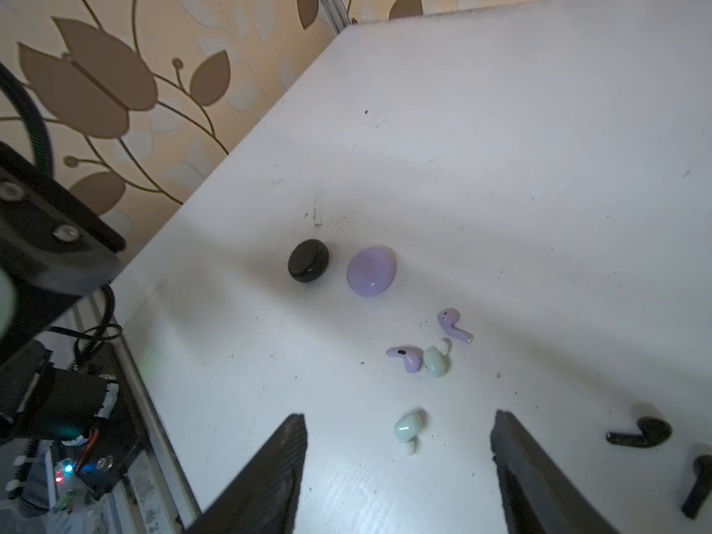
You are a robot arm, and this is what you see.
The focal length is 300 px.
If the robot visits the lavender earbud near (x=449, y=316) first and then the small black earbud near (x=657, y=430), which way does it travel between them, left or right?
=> right
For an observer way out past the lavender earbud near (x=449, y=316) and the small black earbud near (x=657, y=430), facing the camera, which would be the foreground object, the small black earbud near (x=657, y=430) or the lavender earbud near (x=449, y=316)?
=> the lavender earbud
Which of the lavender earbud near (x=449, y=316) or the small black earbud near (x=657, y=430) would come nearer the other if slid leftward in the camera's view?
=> the small black earbud
